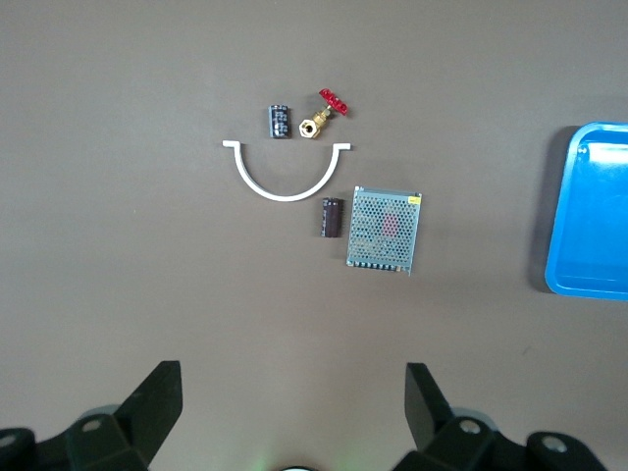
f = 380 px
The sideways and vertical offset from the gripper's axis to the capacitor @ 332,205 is 33 mm to the right and 77 mm up.
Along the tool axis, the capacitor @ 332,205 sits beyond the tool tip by 437 mm.
